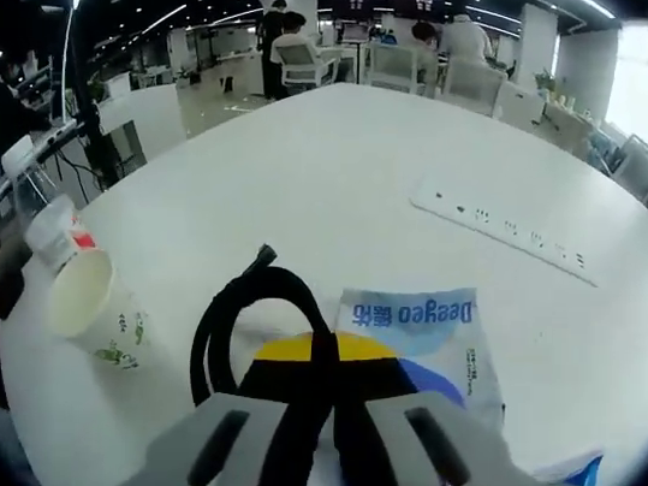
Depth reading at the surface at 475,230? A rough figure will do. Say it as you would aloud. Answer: Twenty-five centimetres
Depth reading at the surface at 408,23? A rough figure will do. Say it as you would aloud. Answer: One hundred ninety-three centimetres
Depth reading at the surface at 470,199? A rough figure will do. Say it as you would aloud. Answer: Twenty-nine centimetres
